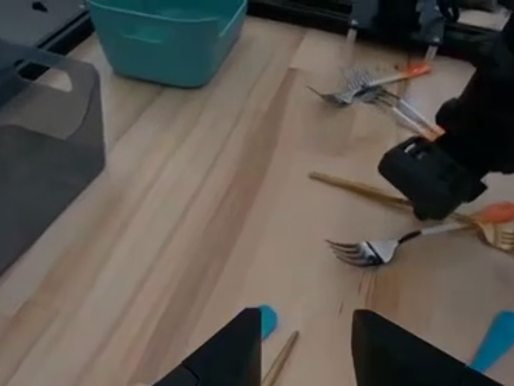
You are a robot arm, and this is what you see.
which way should the gripper go, right or left, to give the gold fork at 511,241 more room?
Answer: left
fingertips short of the gold fork at 511,241 after moving the gripper 6 in forward? (yes/no)
Answer: yes
